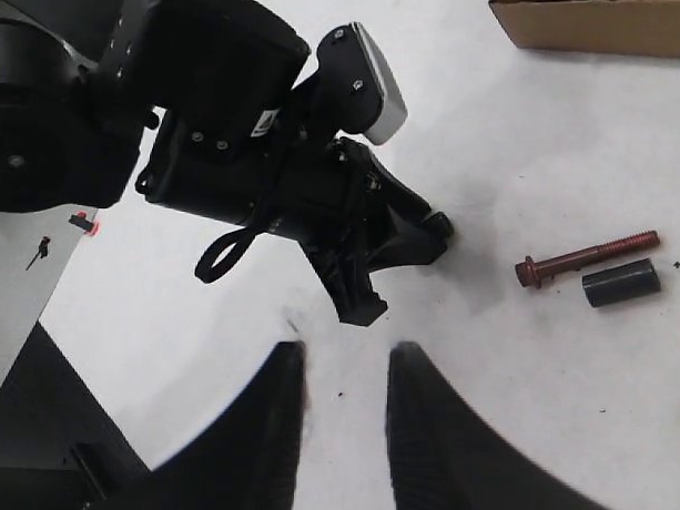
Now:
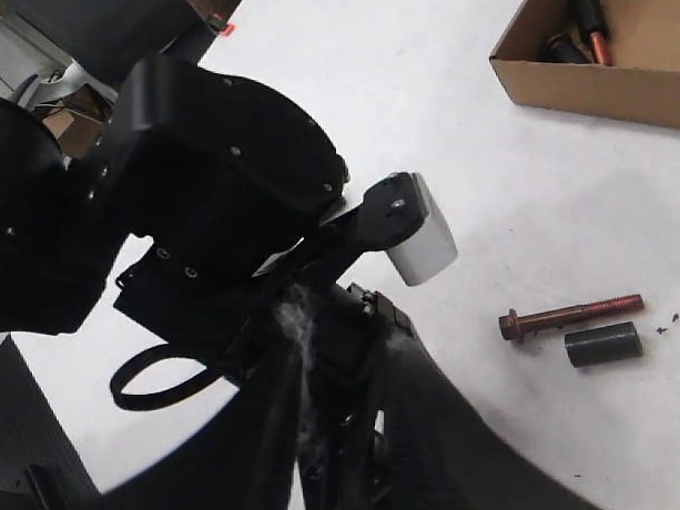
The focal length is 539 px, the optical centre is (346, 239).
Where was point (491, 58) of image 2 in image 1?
[491, 2]
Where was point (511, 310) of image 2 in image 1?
[528, 257]
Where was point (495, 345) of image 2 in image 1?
[512, 293]
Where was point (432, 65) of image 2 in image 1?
[430, 15]
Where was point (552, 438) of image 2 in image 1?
[575, 378]
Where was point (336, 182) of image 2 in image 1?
moved
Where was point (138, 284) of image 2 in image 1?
moved
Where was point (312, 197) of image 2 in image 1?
moved
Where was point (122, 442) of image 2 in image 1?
[159, 414]
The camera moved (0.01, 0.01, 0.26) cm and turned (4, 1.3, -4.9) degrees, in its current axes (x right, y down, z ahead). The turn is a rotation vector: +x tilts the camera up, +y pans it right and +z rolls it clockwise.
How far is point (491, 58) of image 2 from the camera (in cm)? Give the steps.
Same point in image 1: (491, 2)
Lens distortion: small
With the camera's turn undone = (491, 2) rotated by (-4, -1.3, 4.9) degrees = (492, 59)
Disparity in x = 492 - 491 = 1 px, too small to triangulate
Depth by eye ≈ 36.0 cm
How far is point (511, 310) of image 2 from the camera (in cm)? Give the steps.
Same point in image 1: (528, 257)
Lens distortion: small
With the camera's turn undone = (528, 257) rotated by (-4, -1.3, 4.9) degrees = (512, 309)
Disparity in x = 512 - 511 = 1 px, too small to triangulate
Depth by eye ≈ 31.5 cm
